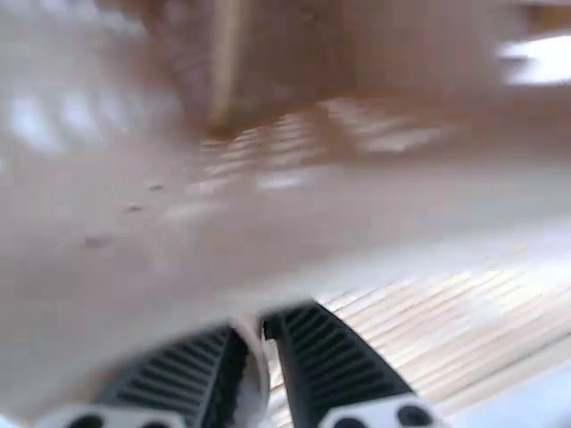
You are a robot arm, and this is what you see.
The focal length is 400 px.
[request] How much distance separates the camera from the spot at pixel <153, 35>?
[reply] Somewhere near 16.7 centimetres.
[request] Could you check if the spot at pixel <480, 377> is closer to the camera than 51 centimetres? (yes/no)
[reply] Yes
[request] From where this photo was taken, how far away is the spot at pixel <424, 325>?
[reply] 21.6 centimetres, roughly.
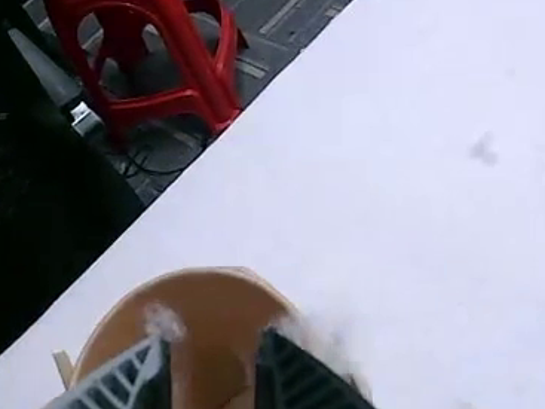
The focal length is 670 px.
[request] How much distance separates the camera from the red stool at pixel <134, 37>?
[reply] Somewhere near 153.8 centimetres.
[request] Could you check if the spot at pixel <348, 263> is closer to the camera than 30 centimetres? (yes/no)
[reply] No
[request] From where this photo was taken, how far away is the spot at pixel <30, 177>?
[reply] 67.5 centimetres, roughly.
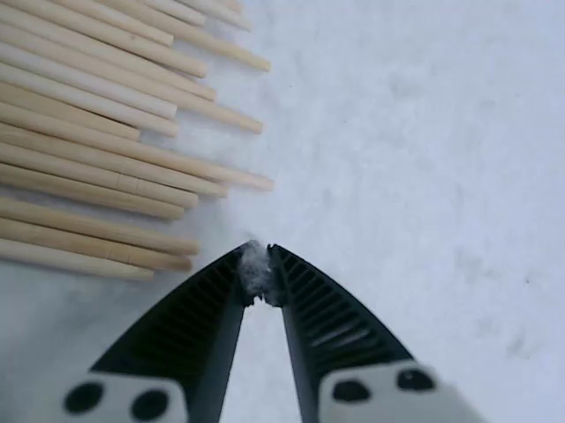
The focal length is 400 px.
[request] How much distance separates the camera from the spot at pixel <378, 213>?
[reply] Somewhere near 16.7 centimetres.
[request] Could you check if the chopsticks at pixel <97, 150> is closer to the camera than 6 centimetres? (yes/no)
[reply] No
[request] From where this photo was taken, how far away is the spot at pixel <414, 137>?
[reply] 17.5 centimetres, roughly.
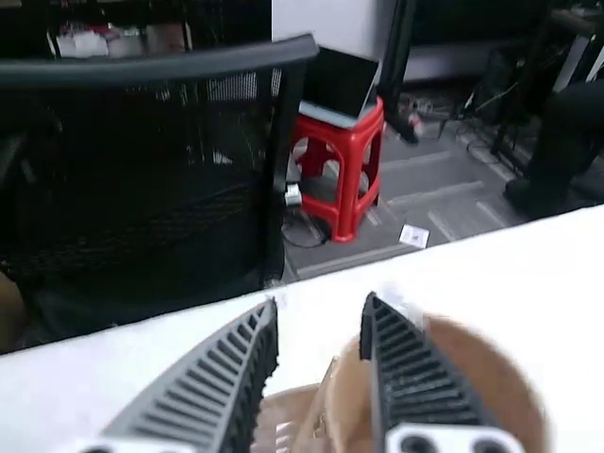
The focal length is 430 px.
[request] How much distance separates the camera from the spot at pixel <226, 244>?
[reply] Somewhere near 71.3 centimetres.
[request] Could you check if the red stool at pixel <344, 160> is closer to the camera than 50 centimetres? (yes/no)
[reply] No
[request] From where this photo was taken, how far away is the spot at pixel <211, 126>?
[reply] 54.0 centimetres, roughly.
